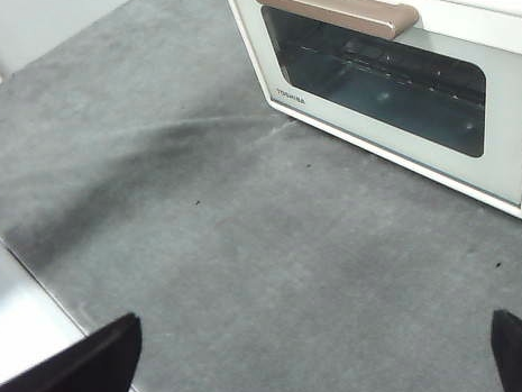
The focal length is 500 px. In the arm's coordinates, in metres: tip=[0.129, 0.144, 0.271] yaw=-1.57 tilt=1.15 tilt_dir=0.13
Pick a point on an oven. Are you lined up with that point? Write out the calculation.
Oven: at (451, 6)
Spot straight below the gripper: below the image
Error right in the image ≈ 0.070 m
Error up in the image ≈ 0.237 m
Image right, in the arm's axes = (cos(yaw), sin(yaw)) = (cos(-1.57), sin(-1.57)) = (0.001, -1.000)
Image up, in the arm's axes = (-sin(yaw), cos(yaw)) = (1.000, 0.001)
Move = error right · image right + error up · image up = 0.070 · (0.001, -1.000) + 0.237 · (1.000, 0.001) = (0.237, -0.070) m
New position = tip + move = (0.129, 0.144) + (0.237, -0.070) = (0.366, 0.074) m
Distance to move = √(0.237² + (-0.070)²) = 0.247 m
Lined up (within 0.02 m)? 0.247 ≥ 0.02, so no
